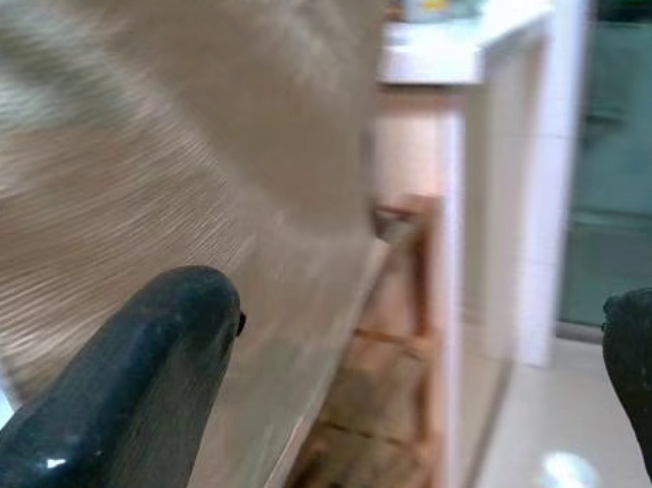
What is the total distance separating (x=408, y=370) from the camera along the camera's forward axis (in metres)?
0.693

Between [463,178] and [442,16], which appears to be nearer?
[463,178]

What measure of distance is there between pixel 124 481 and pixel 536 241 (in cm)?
115.4

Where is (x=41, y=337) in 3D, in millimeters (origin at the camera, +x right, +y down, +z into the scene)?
(-60, 20, 125)

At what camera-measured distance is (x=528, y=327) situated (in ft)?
3.997

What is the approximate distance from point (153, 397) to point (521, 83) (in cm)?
92.5

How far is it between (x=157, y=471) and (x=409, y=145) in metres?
0.565

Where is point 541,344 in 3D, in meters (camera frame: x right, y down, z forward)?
(0.481, 0.226, 1.233)

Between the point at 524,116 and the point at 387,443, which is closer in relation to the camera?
the point at 387,443

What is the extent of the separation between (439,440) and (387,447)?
13.2 centimetres

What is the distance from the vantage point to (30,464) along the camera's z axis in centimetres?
5.8

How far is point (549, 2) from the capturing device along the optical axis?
0.949 meters

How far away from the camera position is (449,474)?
0.816 metres

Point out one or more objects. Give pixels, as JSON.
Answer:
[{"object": "cloth", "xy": [137, 127]}]

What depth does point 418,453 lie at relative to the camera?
77.9 cm

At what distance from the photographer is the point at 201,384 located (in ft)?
0.293

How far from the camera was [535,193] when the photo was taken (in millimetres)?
1084
